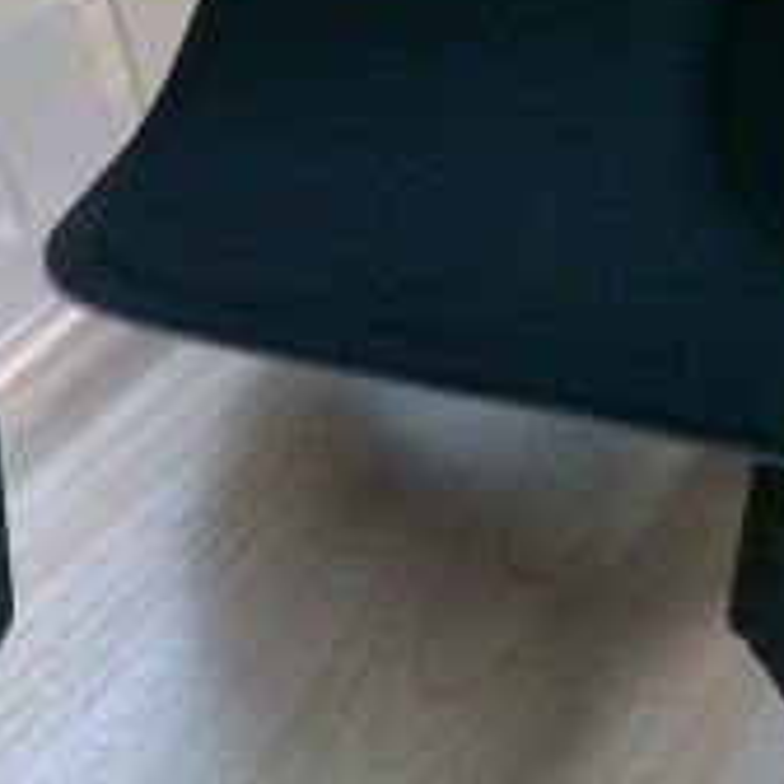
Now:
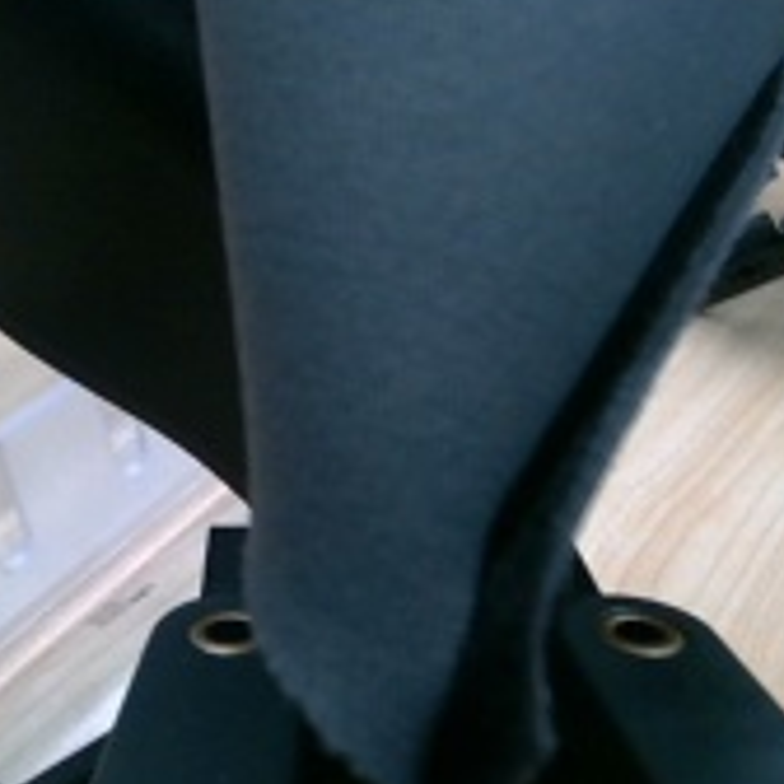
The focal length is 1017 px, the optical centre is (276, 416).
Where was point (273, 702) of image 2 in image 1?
on the gripper
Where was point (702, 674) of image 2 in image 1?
on the gripper
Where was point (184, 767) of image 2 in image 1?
on the gripper
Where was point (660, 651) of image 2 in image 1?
on the gripper
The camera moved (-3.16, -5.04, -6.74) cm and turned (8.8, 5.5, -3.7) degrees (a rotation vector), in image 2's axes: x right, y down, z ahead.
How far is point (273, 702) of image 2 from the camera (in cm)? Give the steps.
In image 1: it moves with the camera, so can't triangulate
Estimated depth ≈ 7.2 cm
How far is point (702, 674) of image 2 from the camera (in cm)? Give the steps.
In image 1: it moves with the camera, so can't triangulate
Estimated depth ≈ 7.4 cm
